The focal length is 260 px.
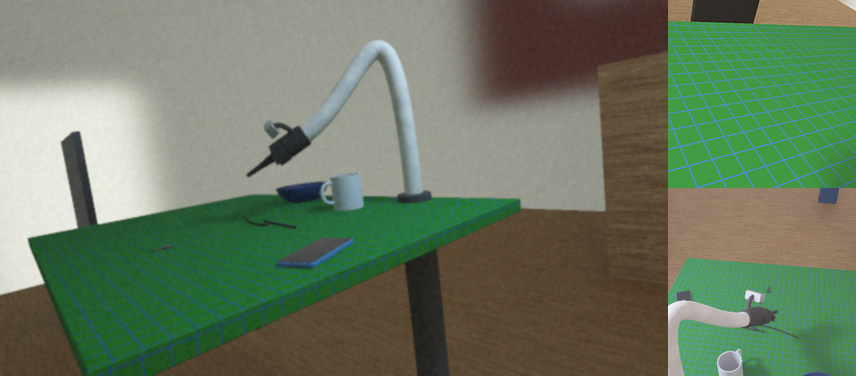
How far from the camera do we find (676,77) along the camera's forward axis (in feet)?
1.22

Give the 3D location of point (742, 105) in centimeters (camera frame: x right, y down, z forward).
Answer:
(-2.7, 1.6, 36.4)

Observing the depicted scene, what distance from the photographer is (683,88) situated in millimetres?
357

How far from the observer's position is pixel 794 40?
0.61 metres

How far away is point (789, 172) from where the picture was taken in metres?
0.29

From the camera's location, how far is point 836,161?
1.079ft

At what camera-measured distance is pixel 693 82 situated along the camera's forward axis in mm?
374

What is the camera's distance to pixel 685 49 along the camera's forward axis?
1.442 feet

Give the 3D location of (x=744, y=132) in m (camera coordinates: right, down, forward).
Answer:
(-0.021, 0.048, 0.324)

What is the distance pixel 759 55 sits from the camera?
1.634 ft

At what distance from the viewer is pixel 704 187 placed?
9.83 inches
